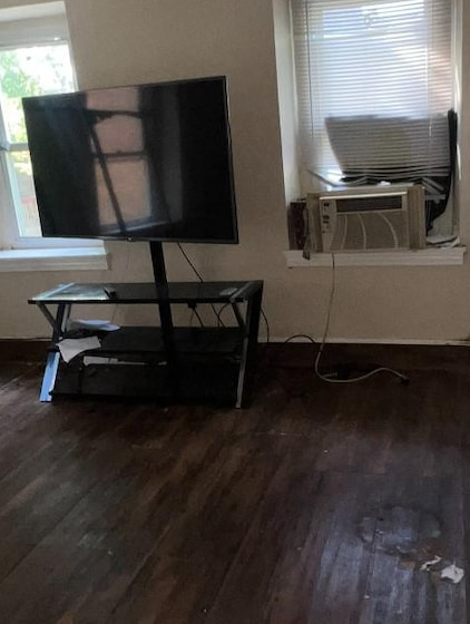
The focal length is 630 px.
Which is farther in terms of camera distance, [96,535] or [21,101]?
[21,101]

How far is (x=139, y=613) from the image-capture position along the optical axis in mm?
1755

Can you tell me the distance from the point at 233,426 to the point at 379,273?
3.72 feet

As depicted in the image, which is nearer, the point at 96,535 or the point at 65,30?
the point at 96,535

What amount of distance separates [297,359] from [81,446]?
1268 mm

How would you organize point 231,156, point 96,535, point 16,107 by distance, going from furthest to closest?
1. point 16,107
2. point 231,156
3. point 96,535

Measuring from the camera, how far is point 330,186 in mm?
3435

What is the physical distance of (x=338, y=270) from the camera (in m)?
3.35

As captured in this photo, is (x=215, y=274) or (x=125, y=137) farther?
(x=215, y=274)

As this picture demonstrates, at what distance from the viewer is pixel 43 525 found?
223cm

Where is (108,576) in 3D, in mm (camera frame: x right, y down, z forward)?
(-382, 804, 1925)

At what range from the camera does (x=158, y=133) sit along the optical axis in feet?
9.50

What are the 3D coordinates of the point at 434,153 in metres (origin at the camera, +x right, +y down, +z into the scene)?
(1.03, -0.81, 3.21)

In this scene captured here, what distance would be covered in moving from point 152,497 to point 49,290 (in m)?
1.89

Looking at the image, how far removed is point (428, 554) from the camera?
1.86 m

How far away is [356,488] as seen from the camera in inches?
89.4

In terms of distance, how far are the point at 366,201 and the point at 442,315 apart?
734 mm

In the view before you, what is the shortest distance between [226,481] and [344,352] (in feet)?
4.19

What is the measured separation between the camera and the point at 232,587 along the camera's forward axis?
1815 mm

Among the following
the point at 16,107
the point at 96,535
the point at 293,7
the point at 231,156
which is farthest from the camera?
the point at 16,107

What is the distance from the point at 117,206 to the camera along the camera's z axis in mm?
3104

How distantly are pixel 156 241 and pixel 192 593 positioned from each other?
5.64 feet

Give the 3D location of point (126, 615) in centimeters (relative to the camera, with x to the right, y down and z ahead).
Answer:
(-30, 84, 175)
